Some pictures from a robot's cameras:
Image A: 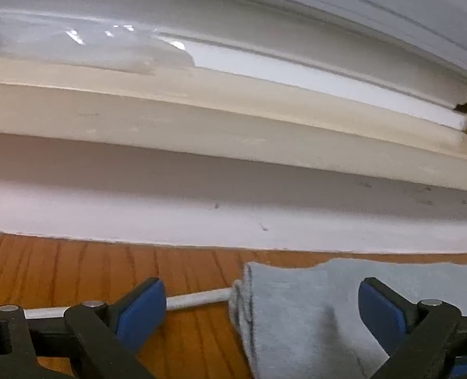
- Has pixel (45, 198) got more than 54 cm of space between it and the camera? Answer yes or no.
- No.
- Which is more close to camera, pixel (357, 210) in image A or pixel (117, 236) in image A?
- Pixel (117, 236) in image A, by the look of it.
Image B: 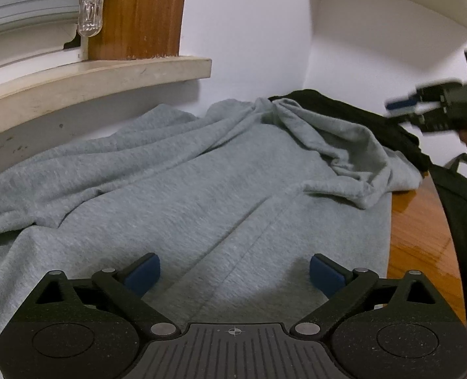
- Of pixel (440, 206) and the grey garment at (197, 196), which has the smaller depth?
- I'd say the grey garment at (197, 196).
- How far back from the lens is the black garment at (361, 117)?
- Estimated at 53.3 cm.
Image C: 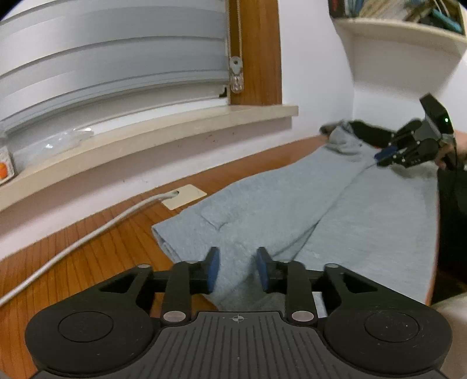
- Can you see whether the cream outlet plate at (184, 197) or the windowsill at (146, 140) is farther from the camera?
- the cream outlet plate
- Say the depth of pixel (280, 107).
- 47.7 cm, roughly.
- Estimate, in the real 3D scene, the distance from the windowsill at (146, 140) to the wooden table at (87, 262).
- That's roughly 19.3 cm.
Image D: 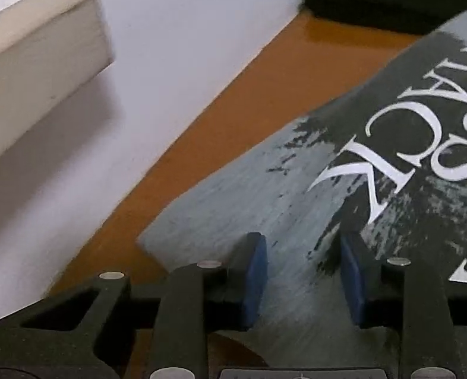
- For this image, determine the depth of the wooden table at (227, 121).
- 26.5 cm or so.
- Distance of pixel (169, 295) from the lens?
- It's 9.2 cm away.
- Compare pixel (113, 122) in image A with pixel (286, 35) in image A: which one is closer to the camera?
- Pixel (113, 122) in image A sits closer.
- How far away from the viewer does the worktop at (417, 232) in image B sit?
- 22.1 cm, roughly.
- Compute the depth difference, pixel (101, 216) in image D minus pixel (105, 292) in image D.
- By about 14.0 cm.
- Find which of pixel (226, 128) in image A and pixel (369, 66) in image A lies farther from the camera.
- Pixel (369, 66) in image A, it's more distant.
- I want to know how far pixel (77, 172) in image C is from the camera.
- 23.9 cm from the camera.
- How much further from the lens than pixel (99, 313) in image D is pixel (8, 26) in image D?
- Looks like 4.8 cm.
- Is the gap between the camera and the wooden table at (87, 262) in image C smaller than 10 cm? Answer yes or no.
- No.
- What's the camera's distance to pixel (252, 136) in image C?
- Roughly 50.4 cm.
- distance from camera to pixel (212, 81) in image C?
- Looks like 45.2 cm.
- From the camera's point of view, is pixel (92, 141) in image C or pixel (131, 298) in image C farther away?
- Farther: pixel (92, 141) in image C
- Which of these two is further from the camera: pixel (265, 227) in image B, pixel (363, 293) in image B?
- Pixel (265, 227) in image B, by depth.
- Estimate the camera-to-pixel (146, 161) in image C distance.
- Pixel (146, 161) in image C sits about 35.4 cm away.
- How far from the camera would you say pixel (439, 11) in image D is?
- 31.3 cm.
